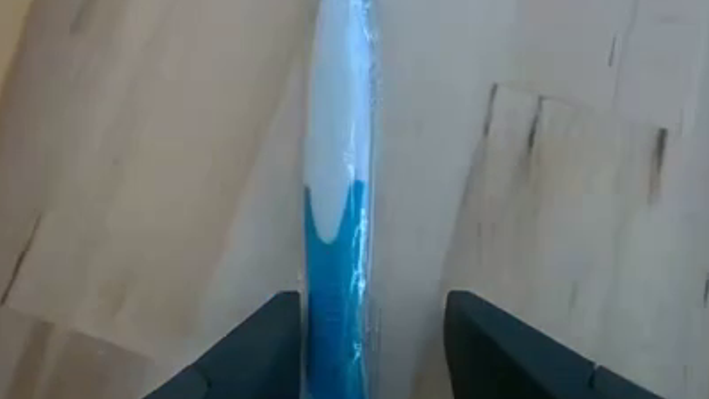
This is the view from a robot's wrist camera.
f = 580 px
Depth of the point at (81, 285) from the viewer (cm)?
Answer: 11.4
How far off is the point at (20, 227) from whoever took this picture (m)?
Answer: 0.118
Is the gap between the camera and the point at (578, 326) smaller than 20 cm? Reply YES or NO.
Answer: YES.
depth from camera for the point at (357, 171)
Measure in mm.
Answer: 115
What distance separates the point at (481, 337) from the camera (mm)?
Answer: 87
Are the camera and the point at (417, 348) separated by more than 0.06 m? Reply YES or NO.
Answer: YES.
